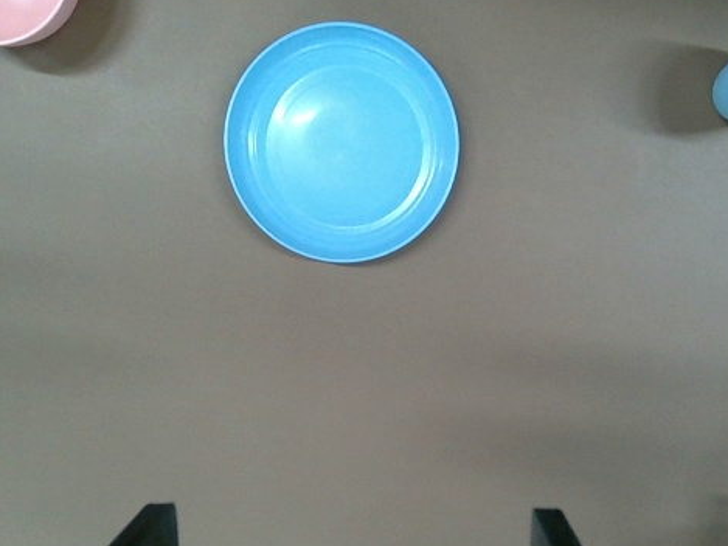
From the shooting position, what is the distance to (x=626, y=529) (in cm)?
57.4

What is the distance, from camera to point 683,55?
1.701 ft

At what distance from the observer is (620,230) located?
21.21 inches

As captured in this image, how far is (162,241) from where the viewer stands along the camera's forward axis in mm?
556

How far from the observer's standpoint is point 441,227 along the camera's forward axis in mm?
545

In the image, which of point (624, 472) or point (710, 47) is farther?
point (624, 472)

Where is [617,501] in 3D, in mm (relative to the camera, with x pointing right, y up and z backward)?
(252, -228, -571)

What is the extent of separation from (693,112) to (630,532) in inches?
16.12

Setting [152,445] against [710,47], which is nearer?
[710,47]

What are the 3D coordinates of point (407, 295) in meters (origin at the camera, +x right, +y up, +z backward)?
(0.041, -0.021, -0.554)

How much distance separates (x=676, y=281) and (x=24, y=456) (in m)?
0.644

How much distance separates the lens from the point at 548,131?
0.531m

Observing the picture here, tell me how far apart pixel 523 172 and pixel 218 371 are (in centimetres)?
33.6

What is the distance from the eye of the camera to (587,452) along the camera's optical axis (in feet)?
1.855

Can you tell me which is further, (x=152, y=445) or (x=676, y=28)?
(x=152, y=445)

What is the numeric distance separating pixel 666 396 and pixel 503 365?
16.3 cm

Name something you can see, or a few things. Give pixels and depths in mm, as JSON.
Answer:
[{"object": "blue plate", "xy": [342, 141], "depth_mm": 534}]

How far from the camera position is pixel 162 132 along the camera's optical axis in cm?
54.5
